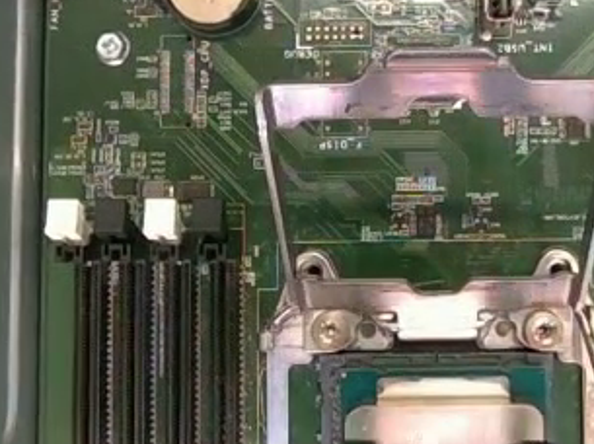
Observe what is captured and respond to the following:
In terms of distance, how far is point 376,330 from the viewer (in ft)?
0.558

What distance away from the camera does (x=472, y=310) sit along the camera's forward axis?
166 millimetres

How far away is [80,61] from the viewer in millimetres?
185

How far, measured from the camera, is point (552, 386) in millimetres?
164

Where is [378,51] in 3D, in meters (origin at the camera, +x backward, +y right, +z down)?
(-0.176, 0.019, -0.039)

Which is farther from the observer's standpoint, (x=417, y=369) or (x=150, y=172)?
(x=150, y=172)

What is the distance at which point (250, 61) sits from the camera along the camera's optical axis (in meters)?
0.180

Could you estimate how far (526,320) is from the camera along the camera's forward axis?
165 millimetres

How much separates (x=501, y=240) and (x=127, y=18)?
0.330 feet

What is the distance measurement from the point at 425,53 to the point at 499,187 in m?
0.035

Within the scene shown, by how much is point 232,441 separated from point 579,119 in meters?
0.107

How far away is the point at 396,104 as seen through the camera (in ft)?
0.569

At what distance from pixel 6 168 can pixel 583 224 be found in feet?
0.421

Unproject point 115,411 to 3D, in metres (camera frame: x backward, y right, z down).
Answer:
(-0.182, -0.040, 0.042)

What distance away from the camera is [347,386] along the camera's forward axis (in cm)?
16.6

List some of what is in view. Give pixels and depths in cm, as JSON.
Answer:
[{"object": "cpu cover", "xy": [437, 98], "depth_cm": 17.1}]
